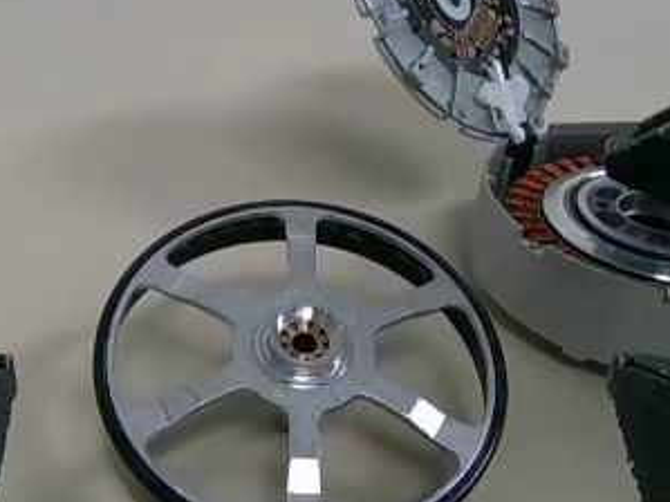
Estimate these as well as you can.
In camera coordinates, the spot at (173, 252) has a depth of 18.5cm.
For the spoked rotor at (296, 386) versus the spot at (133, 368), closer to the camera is the spoked rotor at (296, 386).
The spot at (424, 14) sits 24.9cm from the camera.
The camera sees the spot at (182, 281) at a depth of 17.8cm.
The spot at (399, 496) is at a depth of 17.9cm.
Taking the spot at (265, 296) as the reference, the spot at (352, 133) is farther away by 13.3cm.
